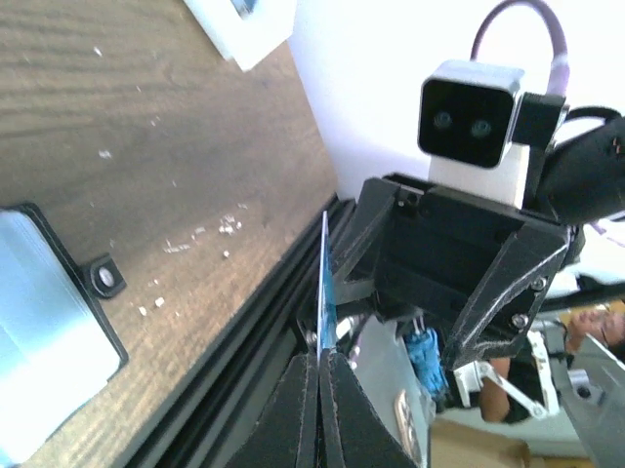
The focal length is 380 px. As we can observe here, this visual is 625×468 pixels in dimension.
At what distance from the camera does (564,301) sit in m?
0.493

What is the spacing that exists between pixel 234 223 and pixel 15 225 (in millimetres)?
201

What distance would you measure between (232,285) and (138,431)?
0.142 meters

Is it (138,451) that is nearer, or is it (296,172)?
(138,451)

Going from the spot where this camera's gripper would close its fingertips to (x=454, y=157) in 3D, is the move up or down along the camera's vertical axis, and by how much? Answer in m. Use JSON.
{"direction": "up", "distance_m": 0.075}

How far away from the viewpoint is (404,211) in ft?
0.696

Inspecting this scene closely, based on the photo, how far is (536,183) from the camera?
9.36 inches

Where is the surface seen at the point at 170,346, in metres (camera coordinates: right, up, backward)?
(-0.100, -0.075, -0.261)

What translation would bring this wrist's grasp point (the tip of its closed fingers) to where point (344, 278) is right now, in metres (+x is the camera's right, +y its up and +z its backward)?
(0.012, 0.016, -0.083)

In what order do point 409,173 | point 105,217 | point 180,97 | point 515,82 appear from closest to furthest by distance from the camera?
1. point 515,82
2. point 105,217
3. point 180,97
4. point 409,173

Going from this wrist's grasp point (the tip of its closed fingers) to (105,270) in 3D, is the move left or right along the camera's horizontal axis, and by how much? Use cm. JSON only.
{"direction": "left", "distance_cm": 11.0}

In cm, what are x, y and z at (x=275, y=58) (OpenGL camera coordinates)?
(-6.1, 27.1, -57.5)

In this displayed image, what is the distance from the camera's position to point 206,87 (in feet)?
1.251

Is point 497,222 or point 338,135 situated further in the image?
point 338,135

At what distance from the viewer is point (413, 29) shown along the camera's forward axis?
635 millimetres

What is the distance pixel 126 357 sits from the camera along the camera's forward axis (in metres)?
0.223

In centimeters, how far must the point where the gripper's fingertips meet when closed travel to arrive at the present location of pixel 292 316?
32.8

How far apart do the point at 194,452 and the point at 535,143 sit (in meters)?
0.274

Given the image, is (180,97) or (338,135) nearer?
(180,97)

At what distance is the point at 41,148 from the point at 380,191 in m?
0.189

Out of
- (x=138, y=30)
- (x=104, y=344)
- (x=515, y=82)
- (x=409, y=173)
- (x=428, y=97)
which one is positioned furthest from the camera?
(x=409, y=173)

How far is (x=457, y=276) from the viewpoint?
206 millimetres

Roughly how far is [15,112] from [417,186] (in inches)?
8.79

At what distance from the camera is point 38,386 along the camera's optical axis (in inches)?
6.73

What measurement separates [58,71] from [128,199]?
8.6cm

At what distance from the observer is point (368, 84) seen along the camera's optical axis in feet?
2.243

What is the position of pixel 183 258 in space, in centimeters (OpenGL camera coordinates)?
(-10.3, -1.7, -29.4)
